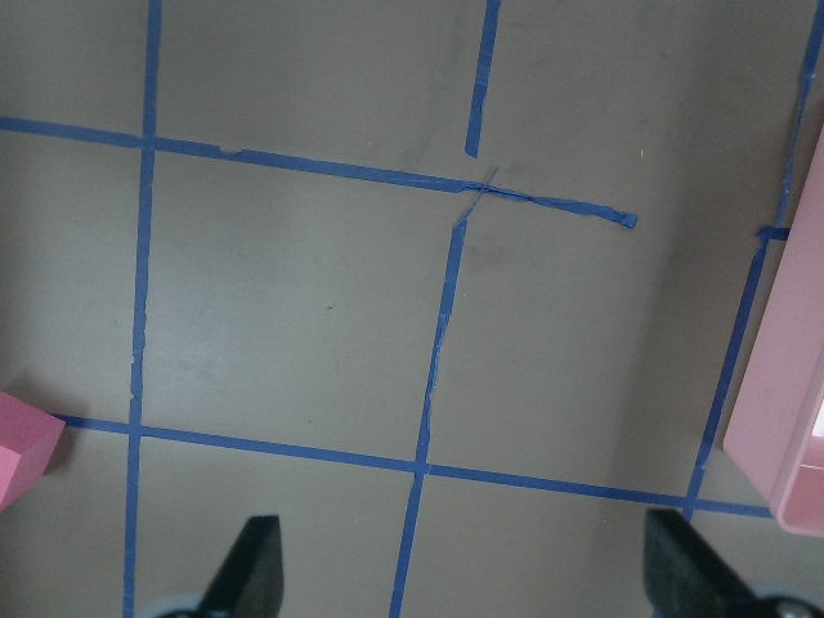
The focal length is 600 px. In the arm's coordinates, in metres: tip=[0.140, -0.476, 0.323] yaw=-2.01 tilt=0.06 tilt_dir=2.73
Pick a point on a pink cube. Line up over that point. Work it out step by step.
Pink cube: pixel (30, 431)
Going straight down, the gripper lands at: (431, 316)
Gap right in the image ≈ -0.321 m
Gap up in the image ≈ -0.082 m
Image right, in the arm's axes = (cos(yaw), sin(yaw)) = (cos(-2.01), sin(-2.01)) = (-0.425, -0.905)
Image up, in the arm's axes = (-sin(yaw), cos(yaw)) = (0.905, -0.425)
Move = gap right × image right + gap up × image up = -0.321 × (-0.425, -0.905) + (-0.082) × (0.905, -0.425) = (0.062, 0.325) m
Target = tip + move = (0.140, -0.476) + (0.062, 0.325) = (0.202, -0.151) m
Distance to move = √(0.062² + 0.325²) = 0.331 m
Lined up to begin with (within 0.02 m)? 0.331 ≥ 0.02, so no
